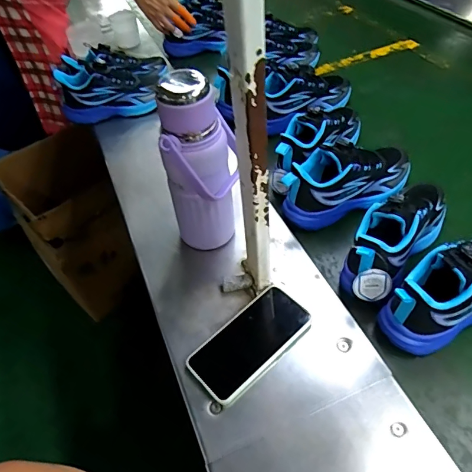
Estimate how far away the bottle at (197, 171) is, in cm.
56.3
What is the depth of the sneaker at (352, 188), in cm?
67.7
